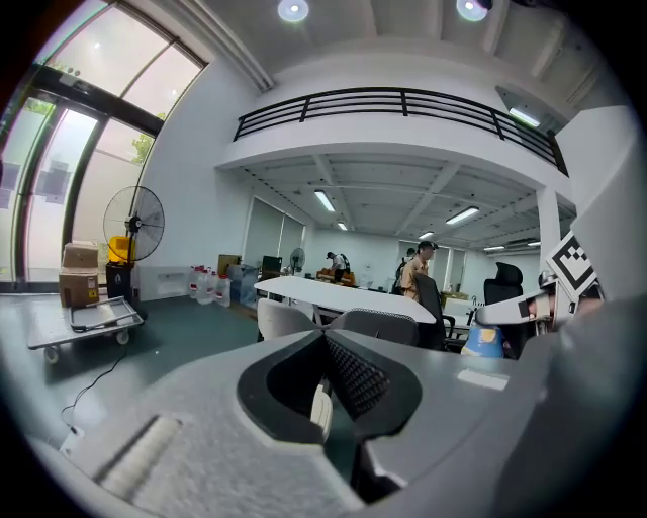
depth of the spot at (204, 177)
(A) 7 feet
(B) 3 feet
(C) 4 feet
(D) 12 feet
A
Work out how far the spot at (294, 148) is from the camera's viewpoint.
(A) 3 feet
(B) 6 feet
B
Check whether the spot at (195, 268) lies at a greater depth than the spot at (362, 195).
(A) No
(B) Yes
A
